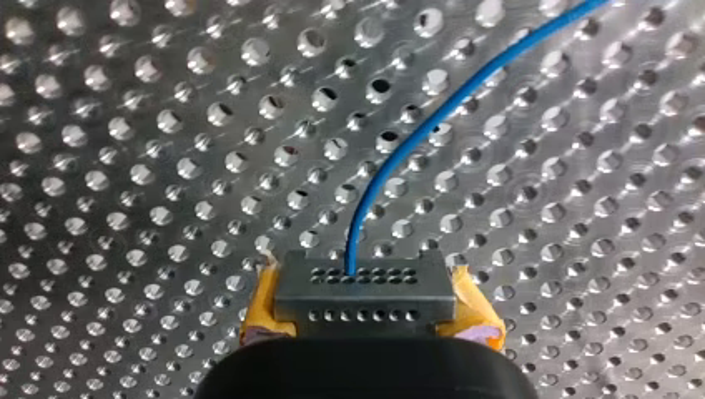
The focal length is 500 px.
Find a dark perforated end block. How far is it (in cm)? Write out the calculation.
Location: (388, 303)
Endpoints: (276, 294), (453, 294)
Apparent span = 453 − 276 = 177 px
Real span ≈ 4.0 cm
Distance from the camera = focal length × real span / apparent span = 500 × 4.0 / 177 = 11.3 cm
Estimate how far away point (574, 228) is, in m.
0.205
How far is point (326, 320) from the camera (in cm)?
11.5
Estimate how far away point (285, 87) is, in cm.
18.1
